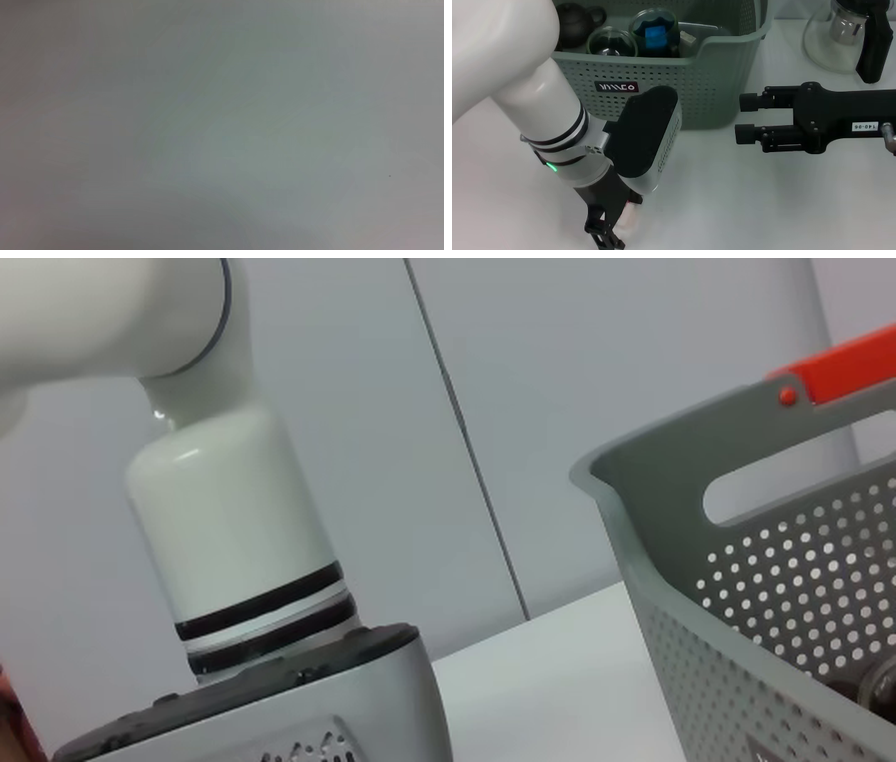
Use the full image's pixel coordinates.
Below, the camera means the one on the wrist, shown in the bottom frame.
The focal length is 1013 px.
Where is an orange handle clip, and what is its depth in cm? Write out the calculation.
Location: (830, 373)
Edge pixels: (831, 347), (850, 394)
Span in pixels = sqrt((850 - 831)**2 + (394 - 347)**2) = 51 px
Real span ~ 2.6 cm
Distance = focal length * real span / span in pixels = 1013 * 2.6 / 51 = 51.6 cm
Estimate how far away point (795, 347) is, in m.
0.80
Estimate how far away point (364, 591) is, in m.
0.80
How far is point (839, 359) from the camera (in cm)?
51.9
